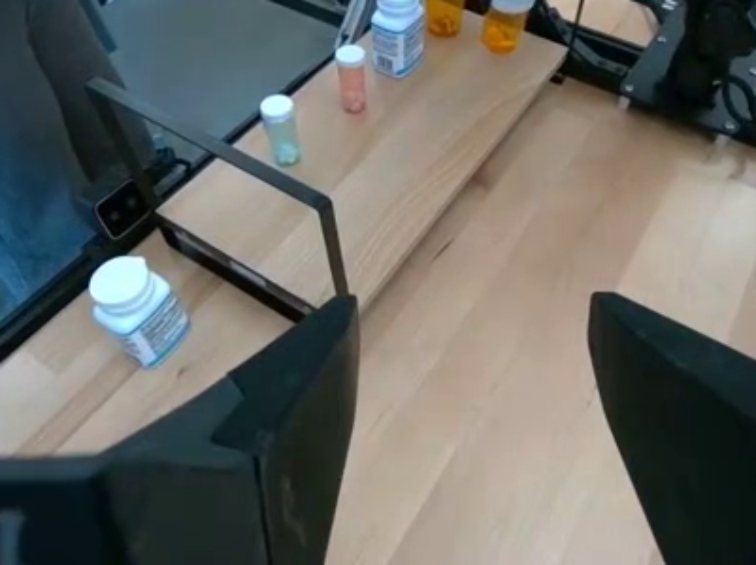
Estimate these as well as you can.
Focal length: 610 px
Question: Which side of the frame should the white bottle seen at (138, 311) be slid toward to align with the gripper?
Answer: right

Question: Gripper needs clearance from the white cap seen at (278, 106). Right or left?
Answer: right

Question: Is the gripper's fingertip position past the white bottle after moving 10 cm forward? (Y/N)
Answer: N

